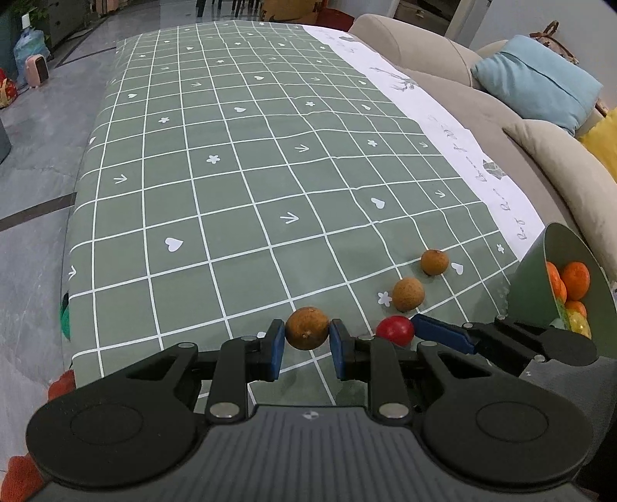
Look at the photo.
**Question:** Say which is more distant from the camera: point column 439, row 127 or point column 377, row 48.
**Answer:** Point column 377, row 48.

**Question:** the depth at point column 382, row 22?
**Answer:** 65.5 cm.

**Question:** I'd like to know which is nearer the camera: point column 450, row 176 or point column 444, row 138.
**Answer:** Point column 450, row 176.

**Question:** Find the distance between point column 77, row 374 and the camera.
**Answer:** 14.0 cm.

